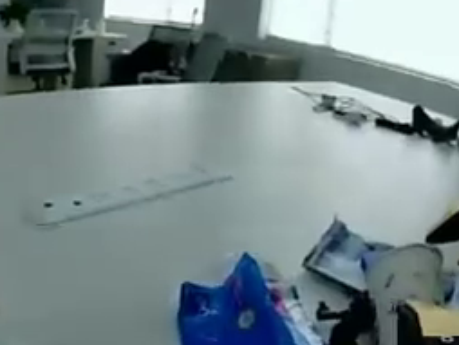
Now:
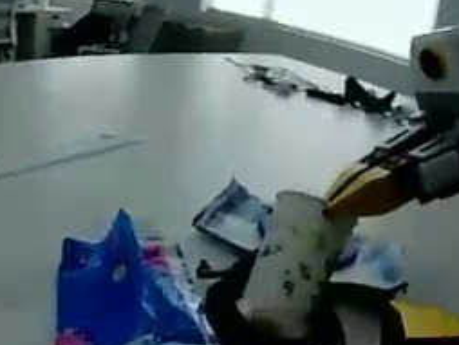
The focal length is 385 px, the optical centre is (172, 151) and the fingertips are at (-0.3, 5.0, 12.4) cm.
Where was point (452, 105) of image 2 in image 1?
out of view
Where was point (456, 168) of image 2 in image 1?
out of view
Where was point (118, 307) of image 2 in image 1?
out of view
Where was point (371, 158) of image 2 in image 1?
out of view
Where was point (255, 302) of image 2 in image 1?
[382, 344]
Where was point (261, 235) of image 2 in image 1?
[364, 273]
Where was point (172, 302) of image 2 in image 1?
out of view
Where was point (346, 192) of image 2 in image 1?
out of view
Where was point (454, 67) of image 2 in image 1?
out of view
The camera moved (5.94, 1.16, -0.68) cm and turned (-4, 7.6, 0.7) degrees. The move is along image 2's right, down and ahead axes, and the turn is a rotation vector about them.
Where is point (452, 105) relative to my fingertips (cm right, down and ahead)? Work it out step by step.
Match in image 1: out of view, so can't triangulate
Depth by eye ~ 21.7 cm
Right of the camera ~ 19.8 cm
Down from the camera ~ -3.2 cm
From the fingertips = (right, down, depth) - fingertips = (19.8, -3.2, 21.7) - (-0.3, 5.0, 12.4) = (20.1, -8.2, 9.3) cm
Would the fingertips close on that exact spot? no
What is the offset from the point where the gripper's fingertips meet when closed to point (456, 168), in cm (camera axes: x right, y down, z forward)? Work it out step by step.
Match in image 1: out of view, so can't triangulate
Depth by eye ~ 19.8 cm
Right of the camera ~ 18.3 cm
Down from the camera ~ 1.1 cm
From the fingertips = (right, down, depth) - fingertips = (18.3, 1.1, 19.8) - (-0.3, 5.0, 12.4) = (18.6, -3.9, 7.4) cm
Would the fingertips close on that exact spot? no
